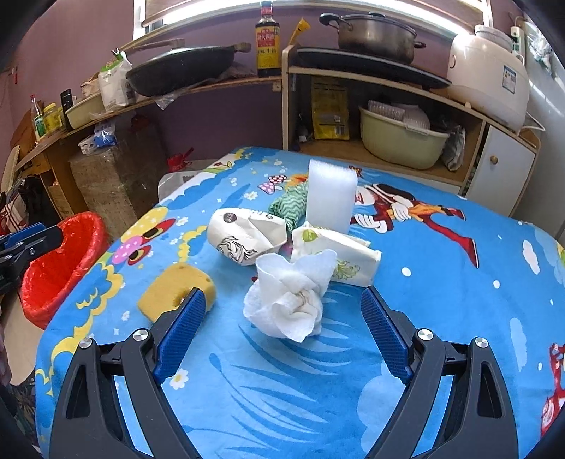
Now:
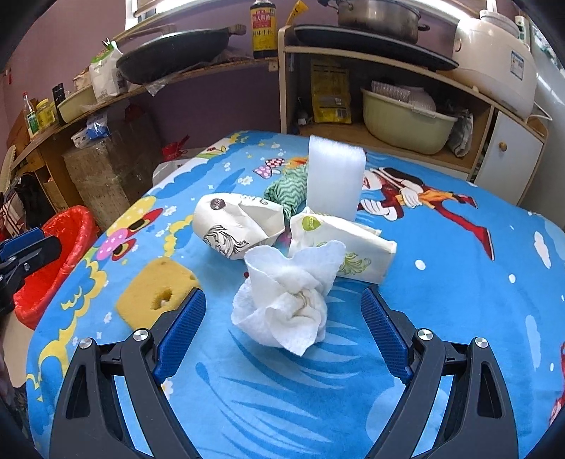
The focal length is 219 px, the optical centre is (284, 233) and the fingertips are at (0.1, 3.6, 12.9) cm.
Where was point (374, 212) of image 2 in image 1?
[366, 226]
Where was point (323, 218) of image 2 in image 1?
[320, 231]
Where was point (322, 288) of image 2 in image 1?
[319, 290]
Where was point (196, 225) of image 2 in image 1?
[210, 235]
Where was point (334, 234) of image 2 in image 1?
[329, 245]
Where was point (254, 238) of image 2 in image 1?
[262, 247]
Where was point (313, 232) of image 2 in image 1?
[311, 243]
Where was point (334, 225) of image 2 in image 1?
[329, 237]
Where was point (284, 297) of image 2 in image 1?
[287, 295]
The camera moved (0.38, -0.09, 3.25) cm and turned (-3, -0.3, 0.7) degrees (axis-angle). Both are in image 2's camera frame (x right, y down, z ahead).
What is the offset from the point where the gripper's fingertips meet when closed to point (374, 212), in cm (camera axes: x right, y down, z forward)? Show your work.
In image 1: (366, 226)
Lens distortion: small
Without the rotation = (366, 226) rotated by (3, 0.3, -0.7) degrees = (367, 213)
Parallax in x = 367 − 374 = -7 px, too small to triangulate
Estimated depth ≈ 24.7 cm
Right of the camera ≈ 10.9 cm
Down from the camera ≈ -2.5 cm
Offset = (right, down, depth) − fingertips = (10.9, -2.5, 24.7) − (0.1, 3.6, 12.9) = (10.8, -6.1, 11.8) cm
Between the fingers? no
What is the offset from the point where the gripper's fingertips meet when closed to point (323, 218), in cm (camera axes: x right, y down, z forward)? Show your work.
In image 1: (320, 231)
Lens distortion: small
Without the rotation = (320, 231) rotated by (3, 0.3, -0.7) degrees = (321, 219)
Parallax in x = 321 − 323 = -2 px, too small to triangulate
Estimated depth ≈ 16.1 cm
Right of the camera = (x − centre x) × depth / focal length = (323 − 284) × 16.1 / 219 = 2.9 cm
Down from the camera = (y − centre y) × depth / focal length = (218 − 233) × 16.1 / 219 = -1.1 cm
Offset = (right, down, depth) − fingertips = (2.9, -1.1, 16.1) − (0.1, 3.6, 12.9) = (2.8, -4.7, 3.2) cm
Between the fingers? no
